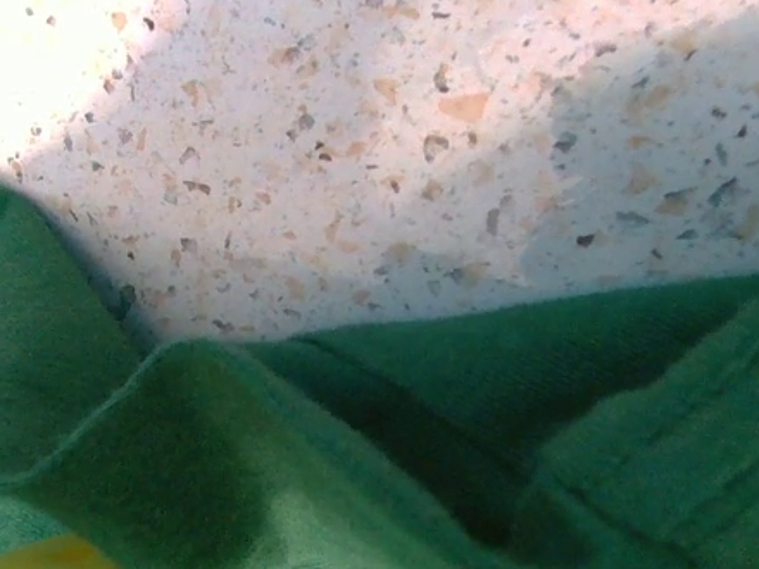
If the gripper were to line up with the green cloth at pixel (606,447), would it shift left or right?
Right.
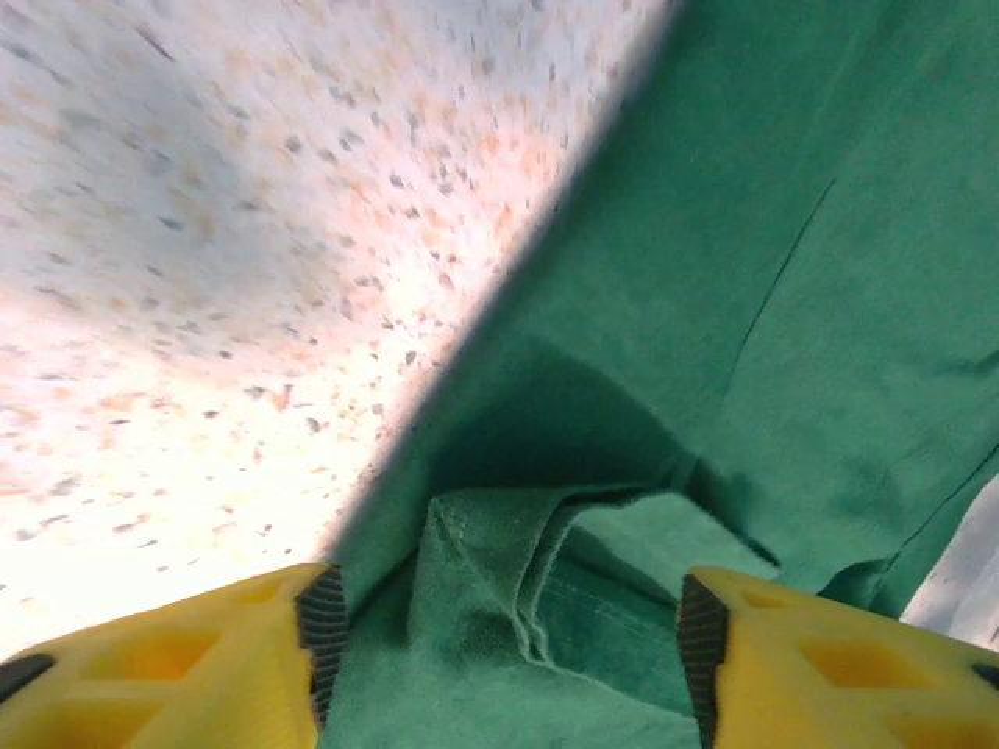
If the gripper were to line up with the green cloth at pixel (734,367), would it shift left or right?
Right.
